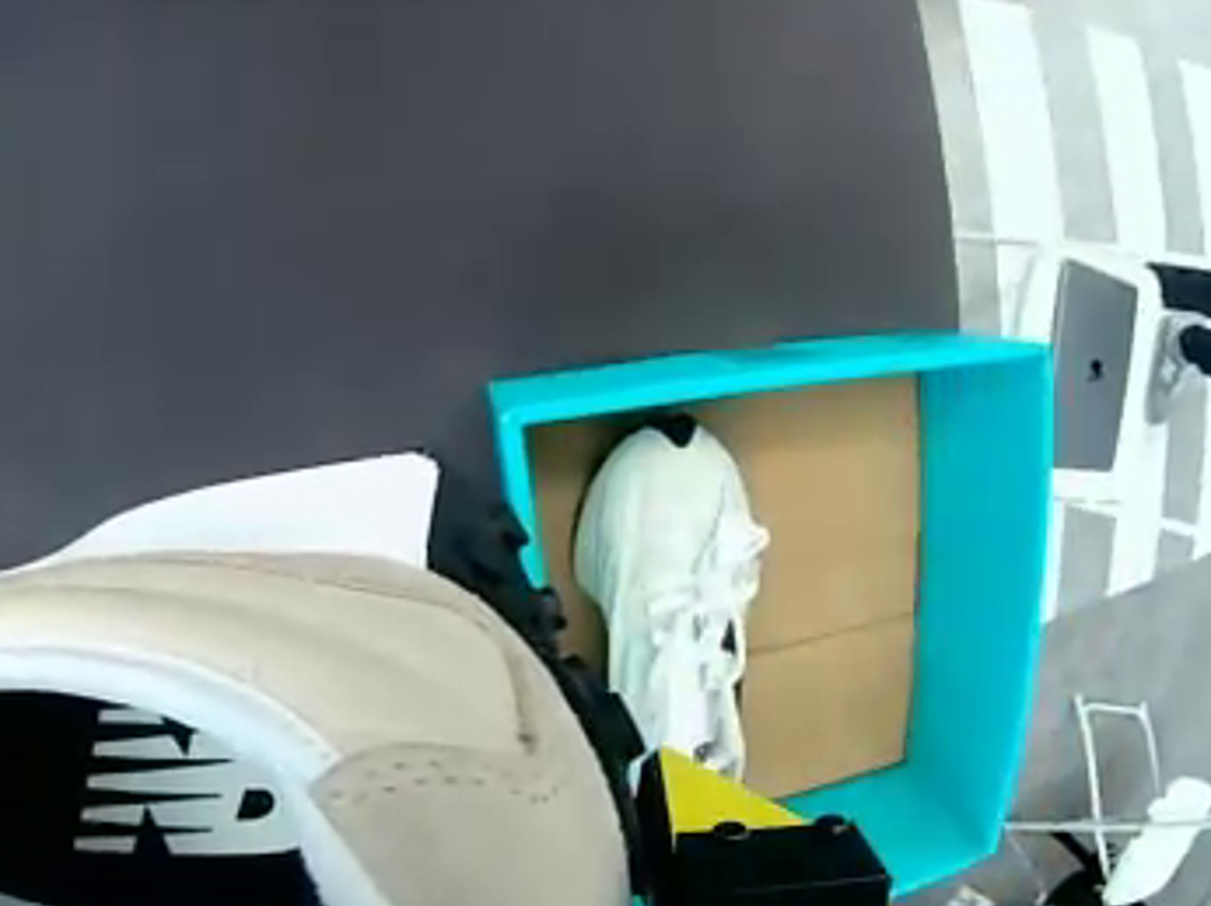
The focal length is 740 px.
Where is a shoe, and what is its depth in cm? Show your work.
Location: (670, 547)
Edge pixels: (581, 585), (748, 603)
Size in the image = √((748 - 581)² + (603 - 585)²) = 168 px
Real size ≈ 9.9 cm
Distance from the camera = focal length · real size / size in the image = 740 · 9.9 / 168 = 43.6 cm
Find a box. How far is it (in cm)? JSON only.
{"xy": [894, 453], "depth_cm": 49.4}
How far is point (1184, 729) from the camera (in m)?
1.923
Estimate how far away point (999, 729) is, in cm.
43.5
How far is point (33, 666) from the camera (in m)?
0.067
